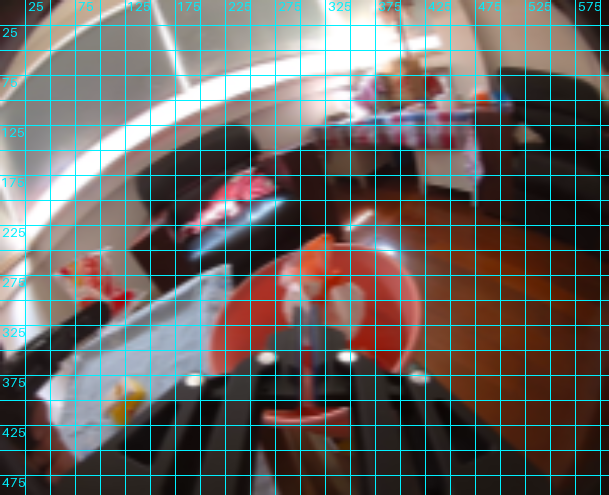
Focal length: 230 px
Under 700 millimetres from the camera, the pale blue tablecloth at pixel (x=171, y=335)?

Yep.

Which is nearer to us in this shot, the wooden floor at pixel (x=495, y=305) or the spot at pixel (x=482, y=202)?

The wooden floor at pixel (x=495, y=305), it seems.

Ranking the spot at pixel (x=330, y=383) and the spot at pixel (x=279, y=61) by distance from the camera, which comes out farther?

The spot at pixel (x=279, y=61) is deeper.

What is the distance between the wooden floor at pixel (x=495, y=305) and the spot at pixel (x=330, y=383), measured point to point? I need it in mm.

Estimated: 834 millimetres.

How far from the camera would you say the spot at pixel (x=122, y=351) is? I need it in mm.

328 millimetres from the camera.

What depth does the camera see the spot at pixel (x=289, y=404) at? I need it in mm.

About 64 millimetres.

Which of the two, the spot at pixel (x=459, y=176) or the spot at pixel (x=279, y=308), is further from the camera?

The spot at pixel (x=459, y=176) lies farther out.

